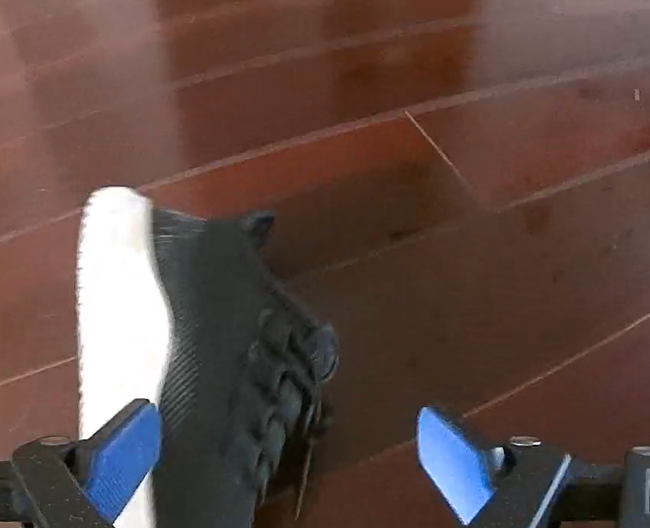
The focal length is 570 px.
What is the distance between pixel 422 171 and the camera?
42.3cm

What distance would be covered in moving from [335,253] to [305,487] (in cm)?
15.6

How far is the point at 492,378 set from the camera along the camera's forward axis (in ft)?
1.06

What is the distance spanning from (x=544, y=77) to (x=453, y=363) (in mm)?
333

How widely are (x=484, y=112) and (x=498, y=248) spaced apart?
0.15 meters

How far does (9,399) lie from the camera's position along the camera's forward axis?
30.5 centimetres

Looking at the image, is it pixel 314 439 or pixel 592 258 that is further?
pixel 592 258

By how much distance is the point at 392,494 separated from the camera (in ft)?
0.92

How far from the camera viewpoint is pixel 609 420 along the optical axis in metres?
0.31

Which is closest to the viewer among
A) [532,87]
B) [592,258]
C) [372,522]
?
[372,522]

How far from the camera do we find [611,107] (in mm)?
490

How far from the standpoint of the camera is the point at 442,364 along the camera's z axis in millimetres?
328

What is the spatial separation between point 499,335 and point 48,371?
0.28 m

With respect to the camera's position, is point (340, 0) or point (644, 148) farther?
point (340, 0)

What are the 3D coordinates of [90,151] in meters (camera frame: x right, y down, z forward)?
(-0.190, -0.093, 0.432)

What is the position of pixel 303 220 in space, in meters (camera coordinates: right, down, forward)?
(-0.015, -0.030, 0.391)

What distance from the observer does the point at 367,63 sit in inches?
20.07

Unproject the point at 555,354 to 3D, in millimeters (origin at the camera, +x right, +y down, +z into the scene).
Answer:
(144, 55, 333)

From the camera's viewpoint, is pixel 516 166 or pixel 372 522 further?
pixel 516 166

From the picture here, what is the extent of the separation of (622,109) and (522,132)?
133 mm

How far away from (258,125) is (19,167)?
0.20m

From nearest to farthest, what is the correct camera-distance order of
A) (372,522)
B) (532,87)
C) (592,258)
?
(372,522), (592,258), (532,87)

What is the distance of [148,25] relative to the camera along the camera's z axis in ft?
1.82
